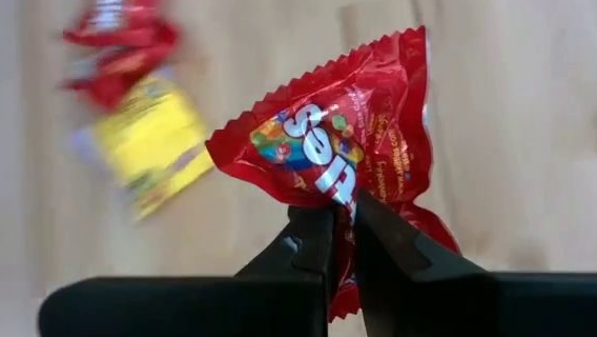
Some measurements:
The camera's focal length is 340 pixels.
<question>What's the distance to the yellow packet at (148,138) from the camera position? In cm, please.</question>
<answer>21.3 cm</answer>
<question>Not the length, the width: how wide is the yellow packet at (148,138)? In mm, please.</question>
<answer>66 mm</answer>
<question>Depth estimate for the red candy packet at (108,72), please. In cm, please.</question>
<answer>21.6 cm</answer>
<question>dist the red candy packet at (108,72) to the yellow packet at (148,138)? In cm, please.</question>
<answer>5.0 cm</answer>
